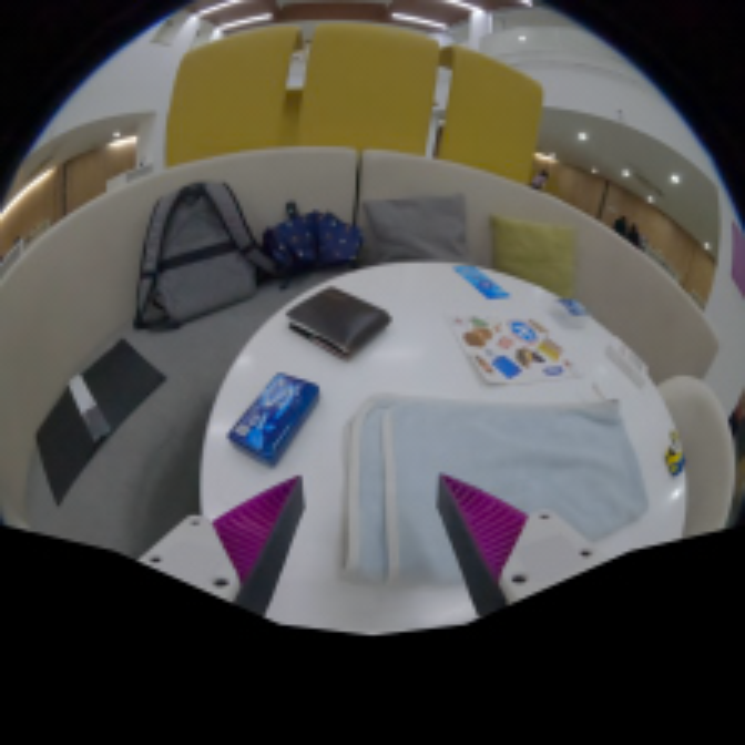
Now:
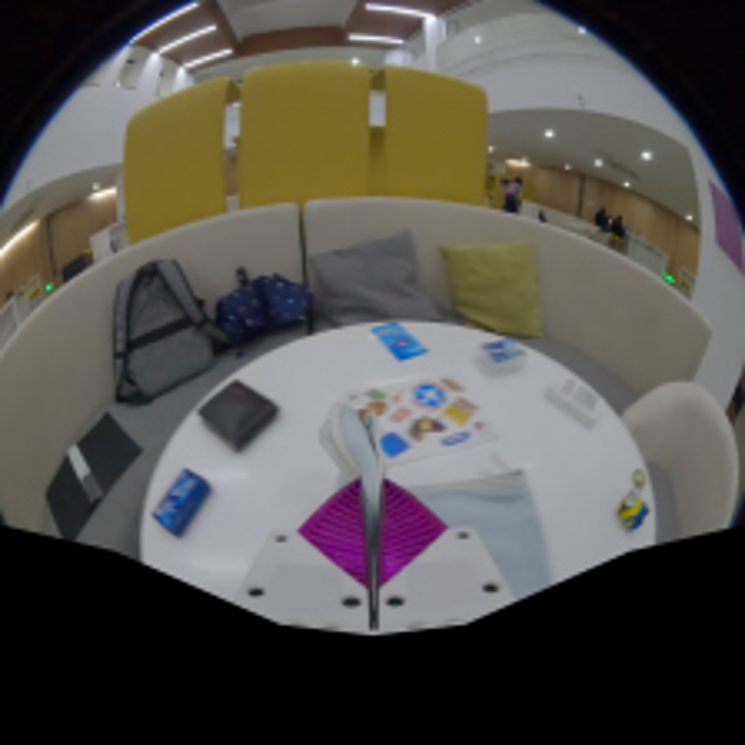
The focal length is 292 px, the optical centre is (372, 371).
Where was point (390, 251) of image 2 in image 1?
[445, 209]
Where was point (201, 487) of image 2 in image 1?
[307, 395]
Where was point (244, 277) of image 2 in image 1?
[294, 211]
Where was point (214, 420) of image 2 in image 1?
[310, 325]
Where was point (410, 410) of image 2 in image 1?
[512, 340]
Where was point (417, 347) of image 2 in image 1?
[500, 290]
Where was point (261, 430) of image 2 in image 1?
[371, 340]
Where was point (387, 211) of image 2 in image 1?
[444, 173]
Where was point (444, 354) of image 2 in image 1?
[523, 301]
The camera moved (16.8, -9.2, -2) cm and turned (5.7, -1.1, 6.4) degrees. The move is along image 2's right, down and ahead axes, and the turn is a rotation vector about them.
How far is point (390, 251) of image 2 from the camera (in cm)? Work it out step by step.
Match in image 1: (445, 209)
Lens distortion: too large to triangulate
Depth ≈ 105.9 cm
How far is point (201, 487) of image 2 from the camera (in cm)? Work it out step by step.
Match in image 1: (307, 395)
Lens distortion: too large to triangulate
Depth ≈ 30.6 cm
